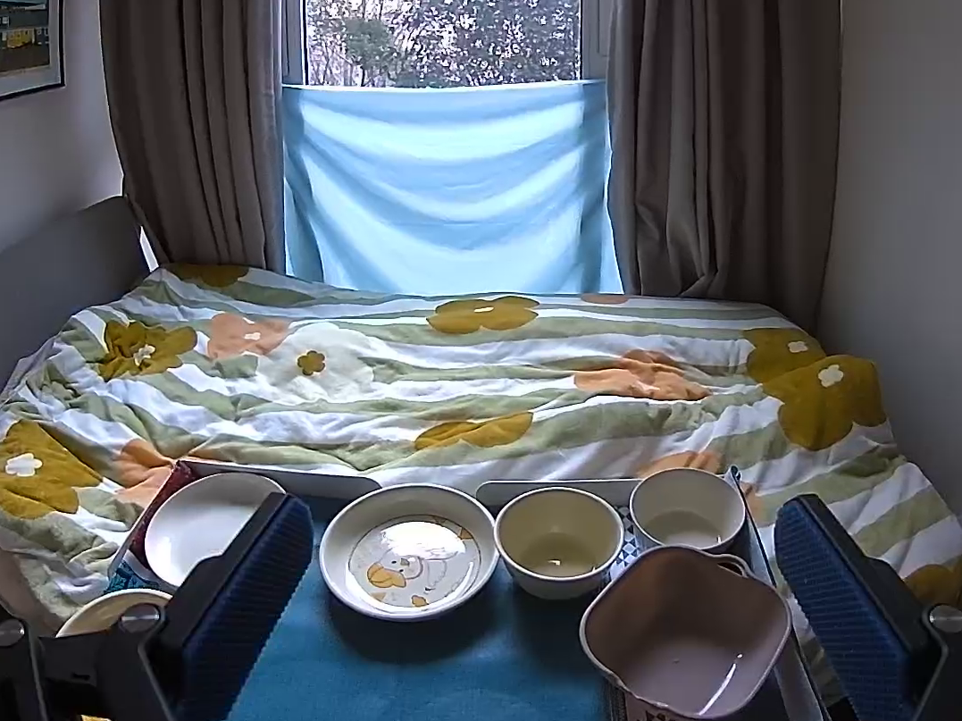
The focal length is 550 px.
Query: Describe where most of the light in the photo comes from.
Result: Daylight from the window
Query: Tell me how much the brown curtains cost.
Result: I can't tell the curtains' price from a photo.
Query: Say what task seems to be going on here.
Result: Probably handling or sorting dishes
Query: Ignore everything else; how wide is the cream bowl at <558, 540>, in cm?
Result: 11.3 cm
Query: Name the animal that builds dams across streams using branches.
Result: The beaver
